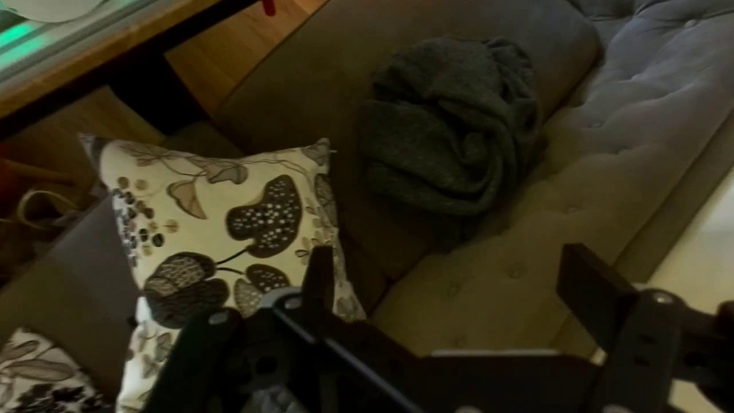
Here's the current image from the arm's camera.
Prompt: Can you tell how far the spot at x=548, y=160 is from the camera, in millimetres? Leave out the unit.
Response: 908

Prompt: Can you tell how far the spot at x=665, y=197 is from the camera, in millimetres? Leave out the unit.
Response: 724

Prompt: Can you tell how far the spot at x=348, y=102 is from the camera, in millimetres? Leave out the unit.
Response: 924

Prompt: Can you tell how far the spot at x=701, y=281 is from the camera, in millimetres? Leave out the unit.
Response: 633

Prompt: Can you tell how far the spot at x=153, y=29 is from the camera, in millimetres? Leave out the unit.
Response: 862

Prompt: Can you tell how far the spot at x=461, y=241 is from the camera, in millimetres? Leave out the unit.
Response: 882

